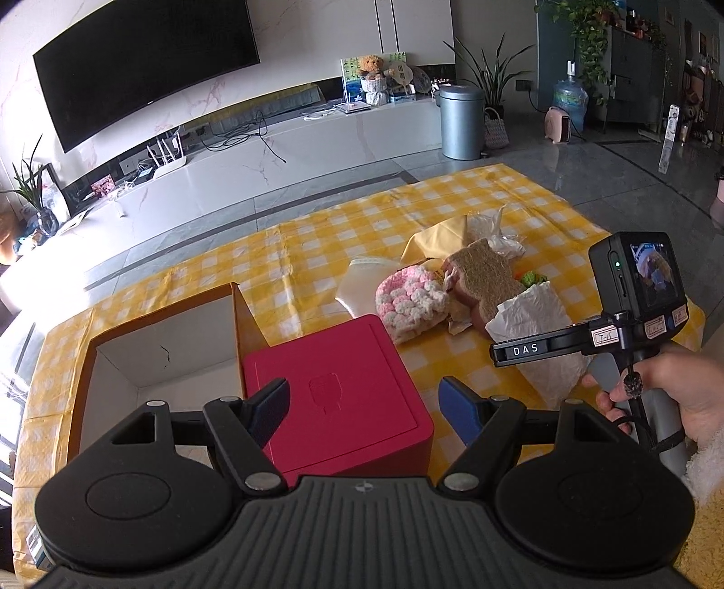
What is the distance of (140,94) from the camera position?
1.18 m

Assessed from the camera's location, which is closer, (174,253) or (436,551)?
(436,551)

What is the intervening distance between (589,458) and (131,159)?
83.91 inches

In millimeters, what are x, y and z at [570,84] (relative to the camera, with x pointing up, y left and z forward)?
(1618, -1530, 1751)

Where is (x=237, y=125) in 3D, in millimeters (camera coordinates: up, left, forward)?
(994, 703, 1613)

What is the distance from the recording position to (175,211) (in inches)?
60.43

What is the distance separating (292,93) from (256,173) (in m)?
0.54

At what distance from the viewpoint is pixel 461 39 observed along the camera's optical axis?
1.57 m

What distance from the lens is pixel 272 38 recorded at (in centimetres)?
131.4

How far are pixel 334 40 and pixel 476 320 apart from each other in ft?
5.92

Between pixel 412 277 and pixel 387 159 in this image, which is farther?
pixel 387 159

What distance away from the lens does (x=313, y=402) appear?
22.6 centimetres

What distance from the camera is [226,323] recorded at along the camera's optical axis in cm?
36.5

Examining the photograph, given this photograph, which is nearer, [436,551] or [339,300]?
[436,551]

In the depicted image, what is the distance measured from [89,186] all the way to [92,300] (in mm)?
751

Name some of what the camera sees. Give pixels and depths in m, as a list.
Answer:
- open cardboard box (150, 354): 0.355 m
- red box (344, 394): 0.228 m

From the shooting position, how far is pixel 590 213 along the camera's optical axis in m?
1.21

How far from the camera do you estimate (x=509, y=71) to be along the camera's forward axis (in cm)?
177.1
